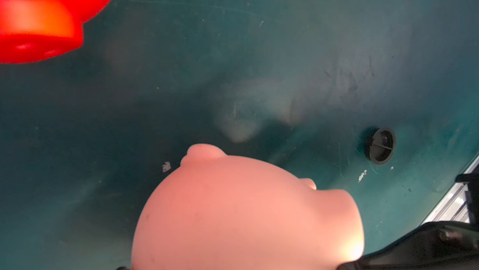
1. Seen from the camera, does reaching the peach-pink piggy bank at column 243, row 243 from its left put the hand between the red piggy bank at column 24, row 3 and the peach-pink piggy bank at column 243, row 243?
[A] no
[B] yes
[B] yes
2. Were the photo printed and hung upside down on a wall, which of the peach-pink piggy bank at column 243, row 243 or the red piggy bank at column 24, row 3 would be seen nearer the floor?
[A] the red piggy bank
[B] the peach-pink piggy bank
[A] the red piggy bank
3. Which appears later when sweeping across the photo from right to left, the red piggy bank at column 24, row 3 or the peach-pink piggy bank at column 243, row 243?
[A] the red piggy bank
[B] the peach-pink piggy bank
[A] the red piggy bank
